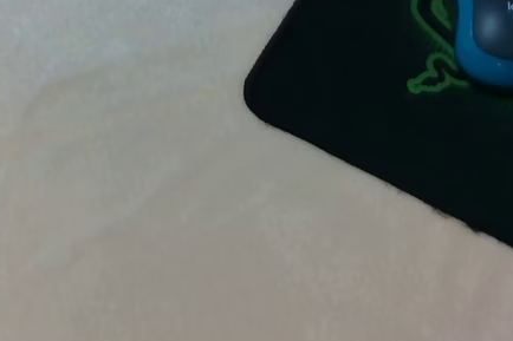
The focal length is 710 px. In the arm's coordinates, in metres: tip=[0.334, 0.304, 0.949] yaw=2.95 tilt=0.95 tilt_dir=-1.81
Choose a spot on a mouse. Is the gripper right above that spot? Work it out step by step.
Mouse: pixel (501, 7)
Going straight down, the gripper lands: below the picture
Error right in the picture ≈ 0.162 m
Error up in the picture ≈ 0.190 m
Picture right, in the arm's axes = (cos(yaw), sin(yaw)) = (cos(2.95), sin(2.95)) = (-0.982, 0.190)
Picture up, in the arm's axes = (-sin(yaw), cos(yaw)) = (-0.190, -0.982)
Move = error right × picture right + error up × picture up = 0.162 × (-0.982, 0.190) + 0.190 × (-0.190, -0.982) = (-0.195, -0.156) m
Goal = tip + move = (0.334, 0.304) + (-0.195, -0.156) = (0.139, 0.148) m
Distance to move = √((-0.195)² + (-0.156)²) = 0.250 m
Lined up (within 0.02 m)? 0.250 ≥ 0.02, so no
